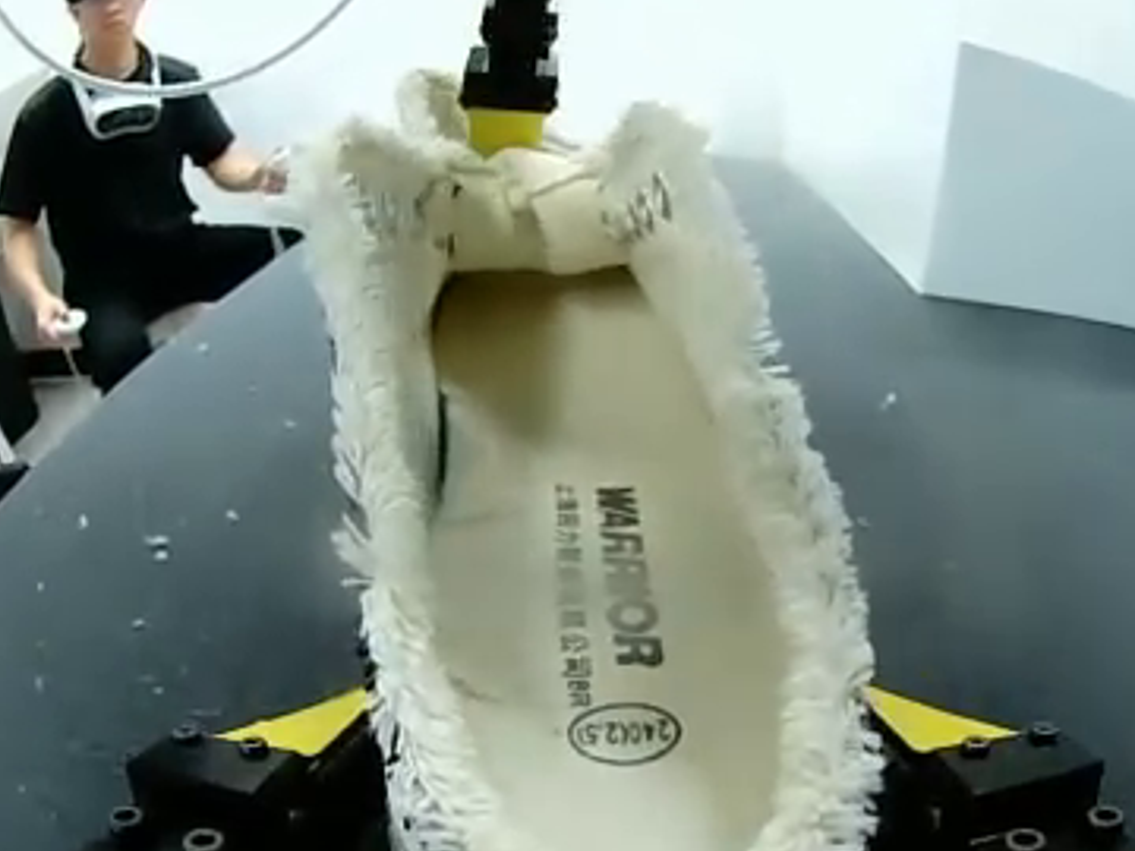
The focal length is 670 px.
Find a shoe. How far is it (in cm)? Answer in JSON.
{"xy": [594, 540], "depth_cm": 12.9}
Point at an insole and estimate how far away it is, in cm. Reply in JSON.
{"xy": [613, 650], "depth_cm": 11.3}
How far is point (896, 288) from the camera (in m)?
0.333
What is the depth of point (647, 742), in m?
0.100
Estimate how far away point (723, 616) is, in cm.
11.5
